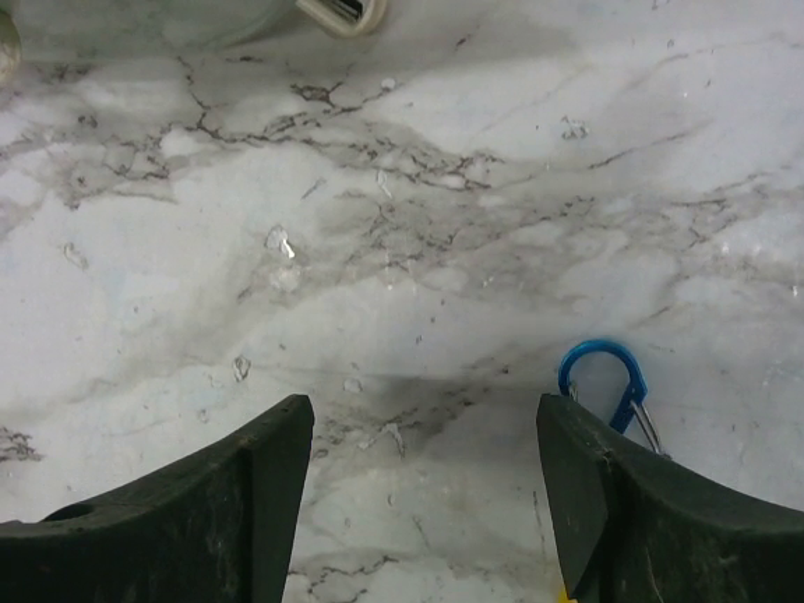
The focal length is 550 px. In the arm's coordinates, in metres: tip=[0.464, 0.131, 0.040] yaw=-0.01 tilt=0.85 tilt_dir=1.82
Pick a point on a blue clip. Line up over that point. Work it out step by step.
Blue clip: pixel (631, 405)
Spot straight below the gripper: (445, 391)
Error right in the picture ≈ 0.055 m
Error up in the picture ≈ -0.001 m
Picture right, in the arm's axes = (cos(yaw), sin(yaw)) = (cos(-0.01), sin(-0.01)) = (1.000, -0.010)
Picture up, in the arm's axes = (-sin(yaw), cos(yaw)) = (0.010, 1.000)
Move = error right × picture right + error up × picture up = 0.055 × (1.000, -0.010) + (-0.001) × (0.010, 1.000) = (0.055, -0.002) m
Target = tip + move = (0.464, 0.131) + (0.055, -0.002) = (0.519, 0.129) m
Length of the move = √(0.055² + (-0.002)²) = 0.055 m
Lined up to begin with (within 0.02 m)? 0.055 ≥ 0.02, so no
